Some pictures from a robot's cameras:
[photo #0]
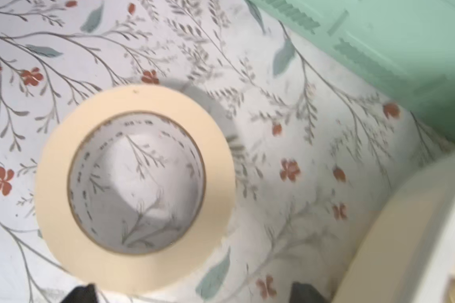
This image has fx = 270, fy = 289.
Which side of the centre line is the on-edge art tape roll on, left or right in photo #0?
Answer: Left
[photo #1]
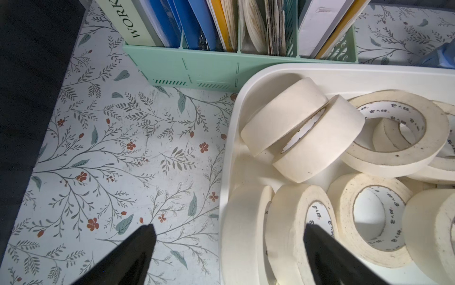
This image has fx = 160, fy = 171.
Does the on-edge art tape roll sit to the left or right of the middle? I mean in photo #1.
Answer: Right
